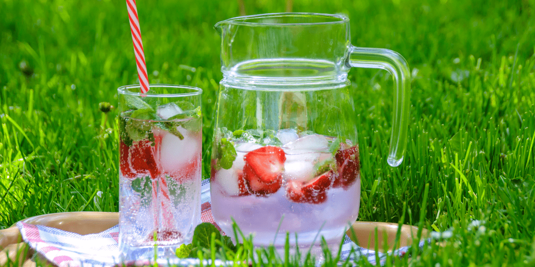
| the glass pitcher @ (294,128) to the glass rim @ (284,14) dist | 11.5 cm. |
| range the drinking glass @ (158,169) to the strawberry slice @ (264,170) | 9.1 cm. |
| the strawberry slice @ (264,170) measured width | 3.2 cm. |
| the glass pitcher breadth | 16.1 cm. |
| lens-to-strawberry slice @ (264,170) distance | 67.2 cm. |
| the drinking glass grasp width | 6.8 cm. |
| physical length of the ice cube @ (234,170) | 4.5 cm. |
